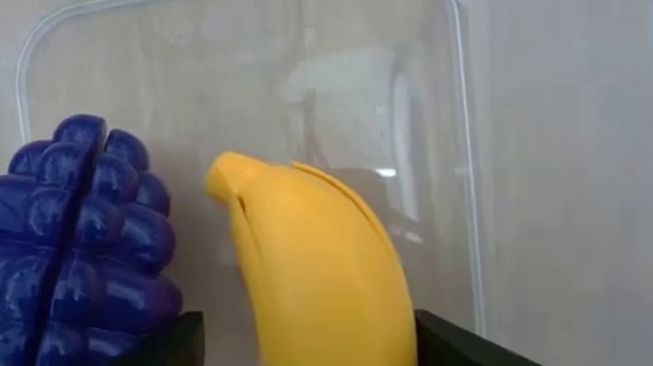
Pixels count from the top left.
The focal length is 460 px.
Aligning the claw with the purple fruit seen at (60, 284) in the gripper's own frame takes forty-six millimetres to the left and twenty-one millimetres up.
Along the camera's viewing axis, the banana seen at (321, 313) is eighty-seven millimetres out.
In the wrist camera image, the vertical offset of the banana seen at (321, 313) from the gripper's pointing line is fourteen millimetres up.
The lateral offset of the banana seen at (321, 313) from the gripper fingertips is one millimetre to the right.
